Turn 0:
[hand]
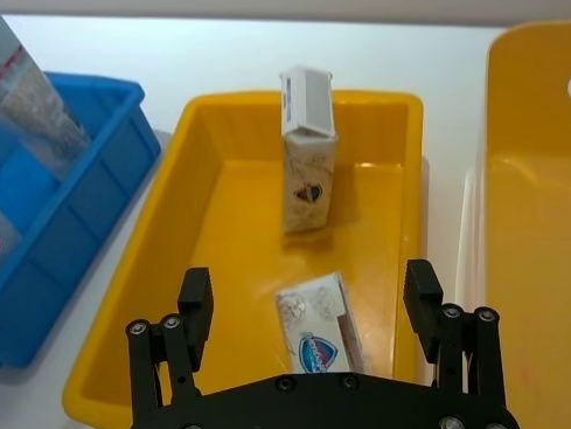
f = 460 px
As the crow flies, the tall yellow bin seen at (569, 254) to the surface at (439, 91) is 19 cm.
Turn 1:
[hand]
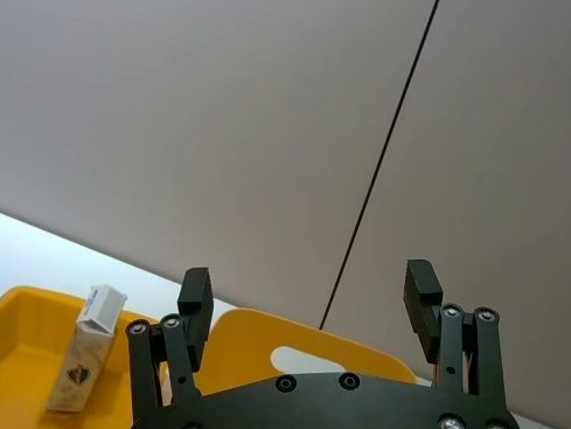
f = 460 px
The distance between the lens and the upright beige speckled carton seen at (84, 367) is 41 cm.
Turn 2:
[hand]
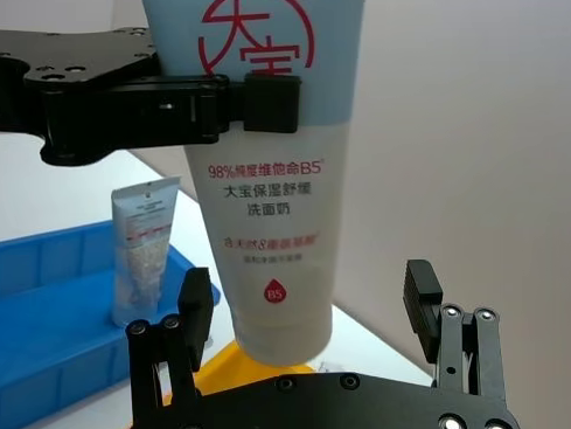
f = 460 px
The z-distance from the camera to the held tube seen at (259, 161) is 15 cm.
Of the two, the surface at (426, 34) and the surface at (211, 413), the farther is the surface at (426, 34).
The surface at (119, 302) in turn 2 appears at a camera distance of 48 cm.
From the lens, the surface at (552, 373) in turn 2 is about 49 cm away.
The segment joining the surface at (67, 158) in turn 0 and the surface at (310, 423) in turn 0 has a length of 36 cm.
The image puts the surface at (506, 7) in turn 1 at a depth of 46 cm.
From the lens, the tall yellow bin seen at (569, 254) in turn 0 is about 32 cm away.
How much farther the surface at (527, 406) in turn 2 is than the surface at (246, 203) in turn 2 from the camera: 36 cm.
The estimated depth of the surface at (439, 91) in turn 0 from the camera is 43 cm.
